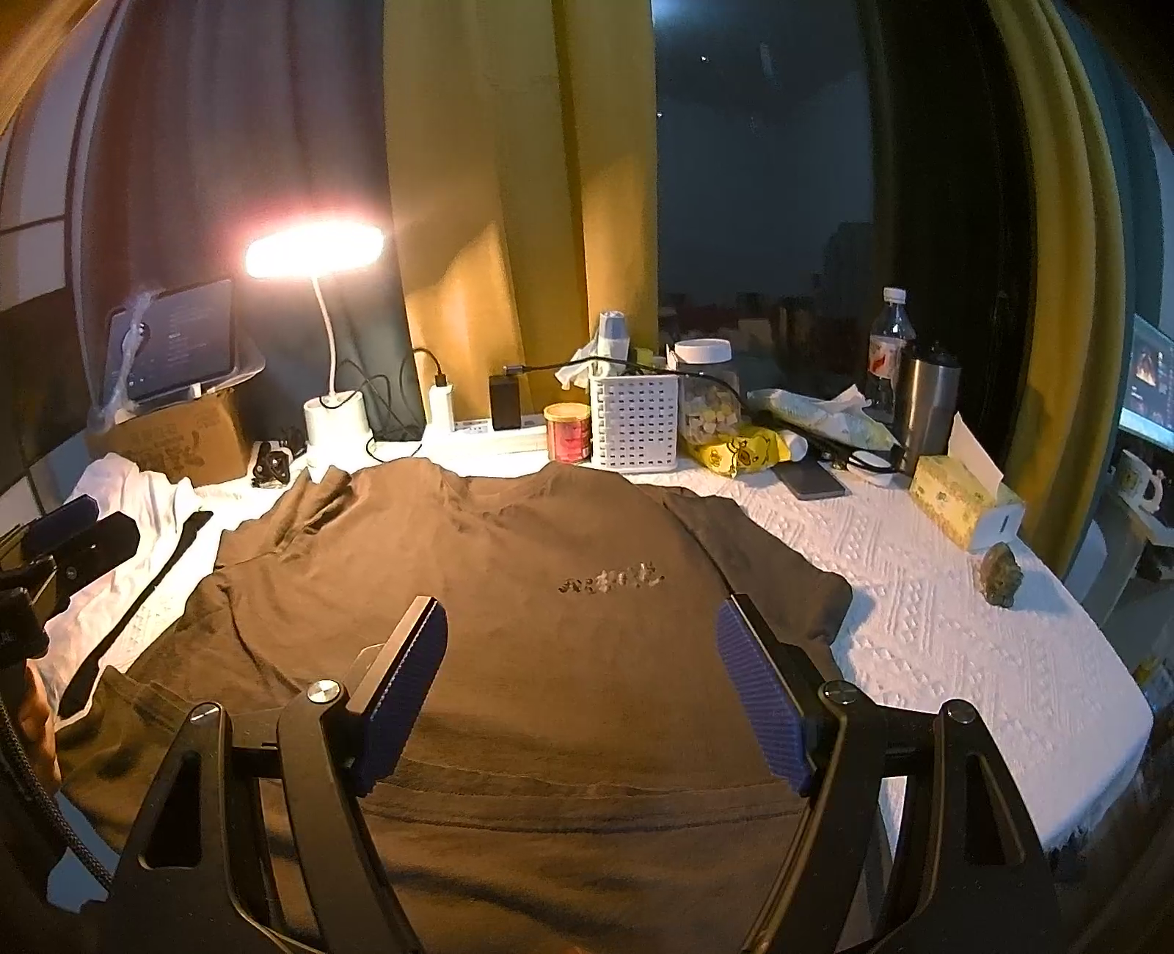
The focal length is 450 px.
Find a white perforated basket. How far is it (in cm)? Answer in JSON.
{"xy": [633, 412], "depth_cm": 48.5}
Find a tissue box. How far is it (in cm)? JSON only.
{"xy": [935, 481], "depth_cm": 37.3}
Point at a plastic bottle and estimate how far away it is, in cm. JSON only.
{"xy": [894, 332], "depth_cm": 47.0}
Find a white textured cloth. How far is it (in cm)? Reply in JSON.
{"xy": [919, 641], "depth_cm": 25.1}
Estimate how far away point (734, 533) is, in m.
0.38
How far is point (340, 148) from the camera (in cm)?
39.3
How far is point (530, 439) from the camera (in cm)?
57.9
